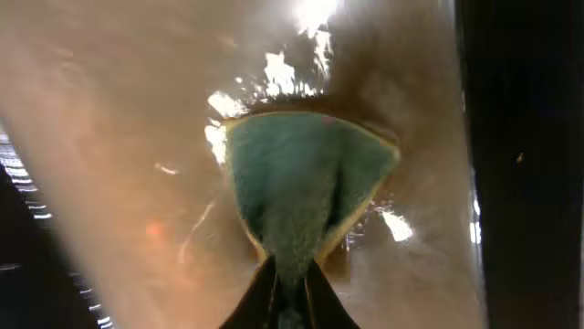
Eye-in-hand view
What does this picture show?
A blurry close-up shows a dull green, fan-shaped piece with a tan edge over a shiny, brownish surface, with dark areas on both sides.
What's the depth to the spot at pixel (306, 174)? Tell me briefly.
9.6 cm or so.
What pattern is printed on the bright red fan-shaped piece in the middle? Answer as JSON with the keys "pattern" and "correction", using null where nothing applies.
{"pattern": null, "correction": "The fan-shaped piece in the middle is a dull grey-green, not bright red, and no printed pattern can be seen on it."}
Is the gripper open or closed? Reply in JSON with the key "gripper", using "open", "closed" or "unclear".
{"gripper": "unclear"}
